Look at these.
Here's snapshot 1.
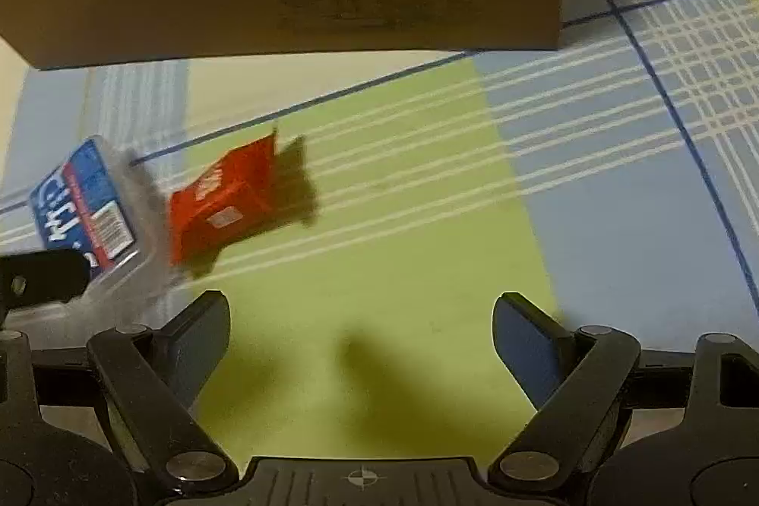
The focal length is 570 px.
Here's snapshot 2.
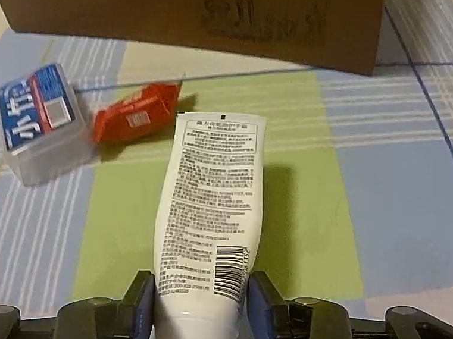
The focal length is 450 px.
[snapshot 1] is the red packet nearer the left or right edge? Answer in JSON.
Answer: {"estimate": "left"}
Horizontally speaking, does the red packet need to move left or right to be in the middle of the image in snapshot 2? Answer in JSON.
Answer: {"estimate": "right"}
